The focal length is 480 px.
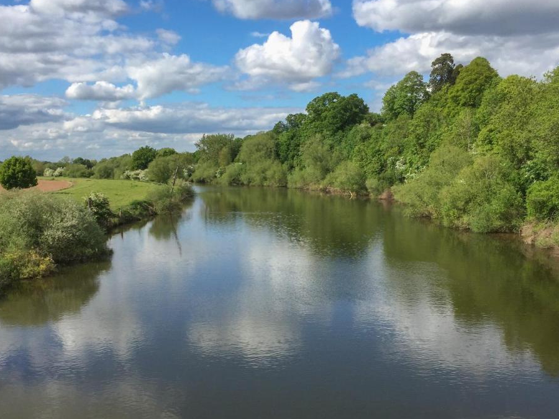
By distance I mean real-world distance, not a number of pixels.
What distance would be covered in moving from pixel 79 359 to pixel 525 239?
35309 millimetres

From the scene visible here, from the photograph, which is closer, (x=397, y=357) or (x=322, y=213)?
(x=397, y=357)

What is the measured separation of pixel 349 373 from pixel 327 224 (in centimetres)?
3523

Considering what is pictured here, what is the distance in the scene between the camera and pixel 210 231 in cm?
4919

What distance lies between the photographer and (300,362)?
1774 centimetres

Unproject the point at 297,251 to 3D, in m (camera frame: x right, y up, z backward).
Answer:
(1.40, -3.35, -37.70)

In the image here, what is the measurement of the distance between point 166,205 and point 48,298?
3949cm

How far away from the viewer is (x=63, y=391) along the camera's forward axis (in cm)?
1569

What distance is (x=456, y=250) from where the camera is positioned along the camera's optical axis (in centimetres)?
3810

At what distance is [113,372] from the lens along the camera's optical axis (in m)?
17.0

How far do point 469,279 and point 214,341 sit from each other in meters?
17.4

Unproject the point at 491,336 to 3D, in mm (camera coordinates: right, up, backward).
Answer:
(9158, -5482, -20579)

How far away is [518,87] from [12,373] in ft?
143

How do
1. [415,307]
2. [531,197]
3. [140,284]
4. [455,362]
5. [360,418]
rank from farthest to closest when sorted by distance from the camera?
[531,197] → [140,284] → [415,307] → [455,362] → [360,418]

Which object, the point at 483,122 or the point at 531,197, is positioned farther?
the point at 483,122

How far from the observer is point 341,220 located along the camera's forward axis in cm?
5521

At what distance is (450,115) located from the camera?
70975mm

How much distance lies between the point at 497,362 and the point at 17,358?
18.5 meters

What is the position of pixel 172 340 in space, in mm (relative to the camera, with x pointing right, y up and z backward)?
(-4458, -5501, -19882)

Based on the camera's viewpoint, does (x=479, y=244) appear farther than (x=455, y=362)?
Yes

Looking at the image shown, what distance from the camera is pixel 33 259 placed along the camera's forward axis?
30002mm

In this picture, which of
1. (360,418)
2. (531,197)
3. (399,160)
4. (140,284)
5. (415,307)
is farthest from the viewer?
(399,160)

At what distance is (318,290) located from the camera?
88.9 feet
